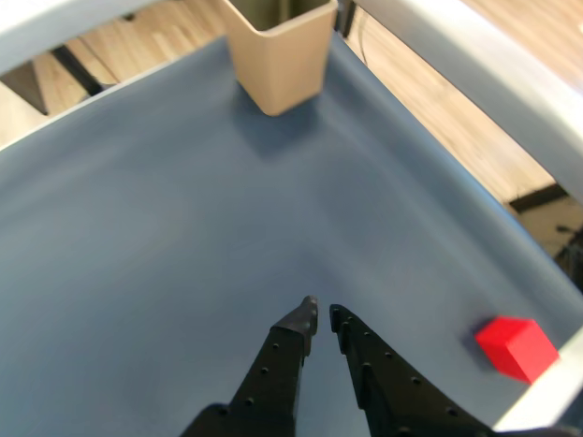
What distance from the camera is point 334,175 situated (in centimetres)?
20.0

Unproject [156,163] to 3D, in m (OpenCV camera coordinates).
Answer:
(-0.117, -0.048, 0.198)

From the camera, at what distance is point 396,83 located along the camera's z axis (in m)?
1.03

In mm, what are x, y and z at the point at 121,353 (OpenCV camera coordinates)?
(-130, 103, 172)

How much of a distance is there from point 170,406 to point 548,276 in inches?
12.33

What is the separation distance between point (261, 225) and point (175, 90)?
0.15 meters

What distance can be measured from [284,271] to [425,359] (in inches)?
4.98

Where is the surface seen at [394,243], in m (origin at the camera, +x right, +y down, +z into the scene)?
(0.084, 0.021, 0.191)

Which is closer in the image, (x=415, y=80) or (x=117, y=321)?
(x=117, y=321)

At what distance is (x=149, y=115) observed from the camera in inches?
8.13

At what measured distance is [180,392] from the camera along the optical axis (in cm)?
16.9

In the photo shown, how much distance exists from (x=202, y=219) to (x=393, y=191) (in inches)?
6.40

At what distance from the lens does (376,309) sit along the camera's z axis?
0.596 feet

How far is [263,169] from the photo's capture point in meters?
0.20

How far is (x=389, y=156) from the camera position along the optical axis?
0.20 metres

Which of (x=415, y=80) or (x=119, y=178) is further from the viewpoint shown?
(x=415, y=80)

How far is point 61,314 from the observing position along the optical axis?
17.4cm

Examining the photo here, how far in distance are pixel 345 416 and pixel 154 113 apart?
29.5 centimetres

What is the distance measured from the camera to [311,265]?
186 mm

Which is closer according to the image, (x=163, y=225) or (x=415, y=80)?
(x=163, y=225)

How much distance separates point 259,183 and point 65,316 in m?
0.18
